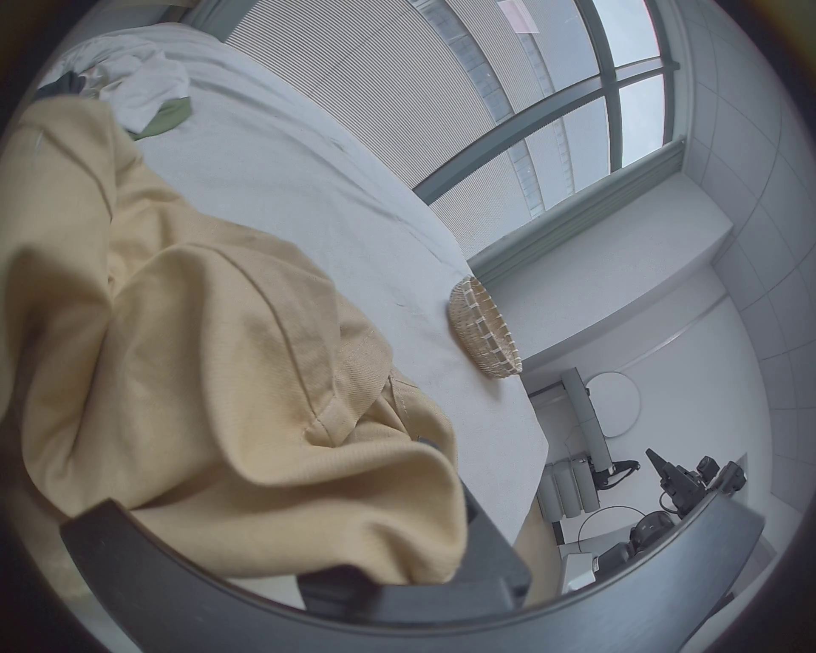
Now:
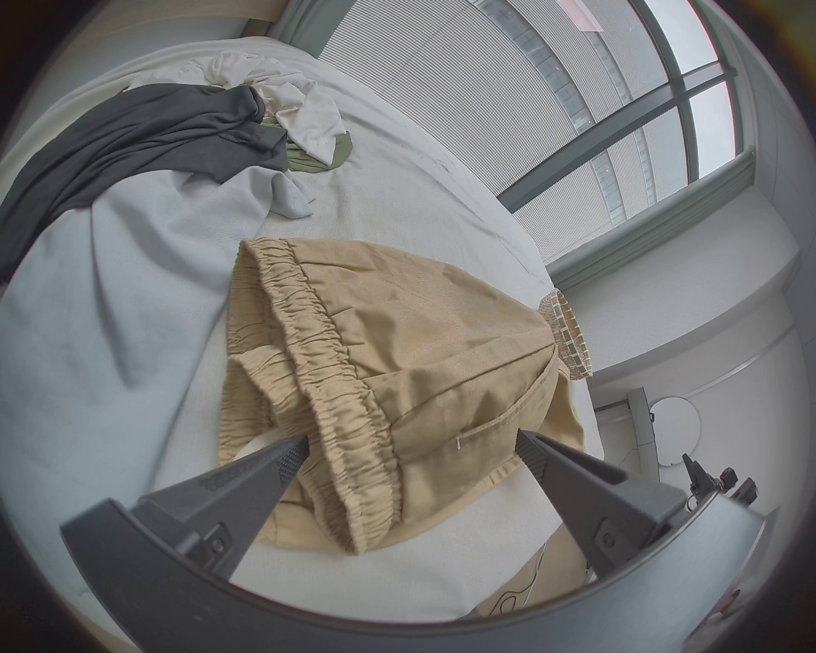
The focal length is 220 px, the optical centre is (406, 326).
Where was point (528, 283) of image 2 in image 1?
[440, 273]
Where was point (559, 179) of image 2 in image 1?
[475, 169]
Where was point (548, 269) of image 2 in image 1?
[470, 262]
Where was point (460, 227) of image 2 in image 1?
[335, 202]
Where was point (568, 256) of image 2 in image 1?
[489, 249]
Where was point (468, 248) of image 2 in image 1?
[341, 226]
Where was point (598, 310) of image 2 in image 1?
[522, 300]
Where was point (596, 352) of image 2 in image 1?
[524, 340]
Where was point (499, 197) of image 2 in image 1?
[413, 189]
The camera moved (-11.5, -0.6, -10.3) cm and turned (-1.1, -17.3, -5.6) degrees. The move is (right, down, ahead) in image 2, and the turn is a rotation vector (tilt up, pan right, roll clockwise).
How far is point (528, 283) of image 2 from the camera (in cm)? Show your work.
Match in image 1: (440, 273)
Lens distortion: too large to triangulate
Estimated depth ≈ 67.2 cm
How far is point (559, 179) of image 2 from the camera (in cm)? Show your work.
Match in image 1: (475, 169)
Lens distortion: too large to triangulate
Estimated depth ≈ 100.8 cm
